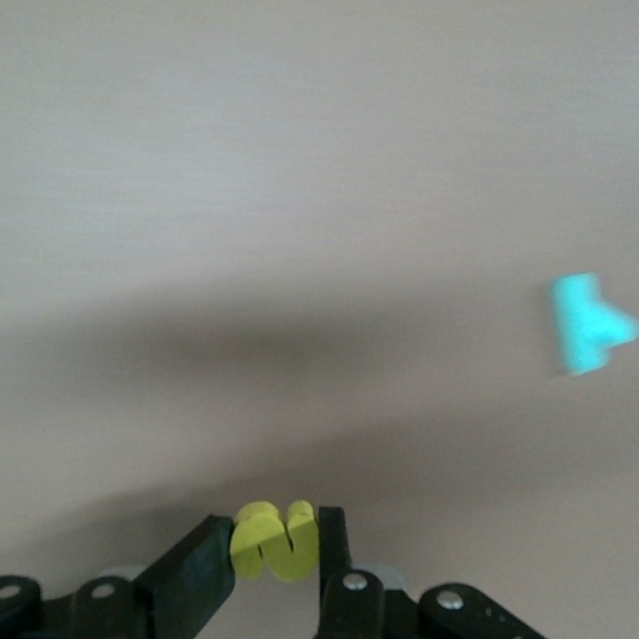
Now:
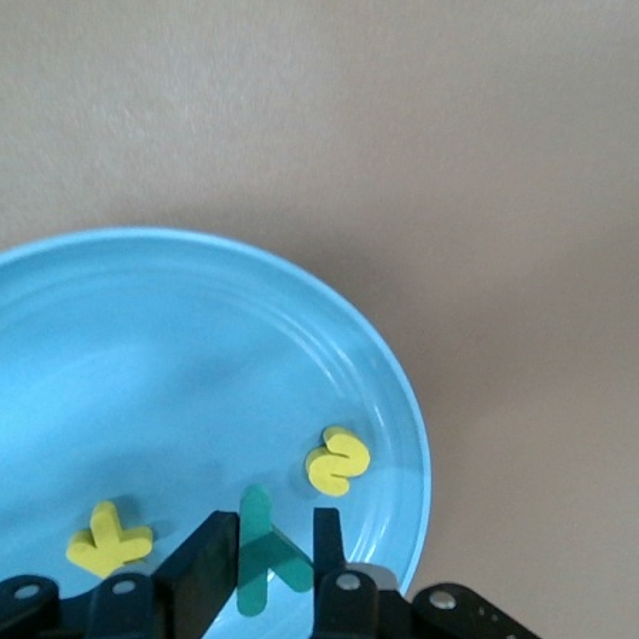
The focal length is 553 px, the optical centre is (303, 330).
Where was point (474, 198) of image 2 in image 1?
[19, 421]
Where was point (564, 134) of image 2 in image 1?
[151, 353]
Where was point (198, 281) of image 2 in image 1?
out of view
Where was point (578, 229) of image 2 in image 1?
[176, 467]
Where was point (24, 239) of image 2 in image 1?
out of view
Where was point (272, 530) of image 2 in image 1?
moved
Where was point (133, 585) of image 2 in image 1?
on the gripper
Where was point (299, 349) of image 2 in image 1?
out of view
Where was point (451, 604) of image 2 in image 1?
on the gripper
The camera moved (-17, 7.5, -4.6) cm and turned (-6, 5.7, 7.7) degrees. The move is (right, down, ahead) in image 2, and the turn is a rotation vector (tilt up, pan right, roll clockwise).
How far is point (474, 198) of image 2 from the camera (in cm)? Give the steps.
Match in image 1: (19, 421)
Lens distortion: small
Corrected for the turn = (19, 421) rotated by (6, -5.7, -7.7) degrees = (-37, 408)
Shift in x = -37 − 474 = -511 px
Pixels from centre = -37 − 303 = -340 px
Depth = (focal length × move right − pixels from centre × move ahead) / shift = (553 × (-17) − (-340) × (-4.6)) / (-511) = (-9401 − 1564) / (-511) = -10965 / (-511) = 21.5 cm
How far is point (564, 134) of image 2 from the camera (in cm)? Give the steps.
Match in image 1: (151, 353)
Lens distortion: small
Corrected for the turn = (151, 353) rotated by (6, -5.7, -7.7) degrees = (91, 320)
Shift in x = 91 − 564 = -473 px
Pixels from centre = 91 − 303 = -212 px
Depth = (focal length × move right − pixels from centre × move ahead) / shift = (553 × (-17) − (-212) × (-4.6)) / (-473) = (-9401 − 975.2) / (-473) = -10376.2 / (-473) = 21.9 cm
